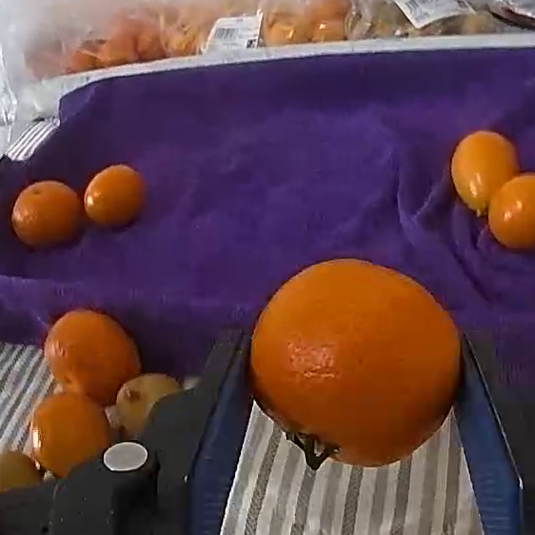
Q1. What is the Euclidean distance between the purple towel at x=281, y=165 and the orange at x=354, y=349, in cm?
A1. About 23.0 cm

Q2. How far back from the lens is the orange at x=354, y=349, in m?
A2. About 0.101 m

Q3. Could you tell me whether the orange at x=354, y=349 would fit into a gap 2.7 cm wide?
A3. No

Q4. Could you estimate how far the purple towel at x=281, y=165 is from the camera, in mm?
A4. About 324 mm

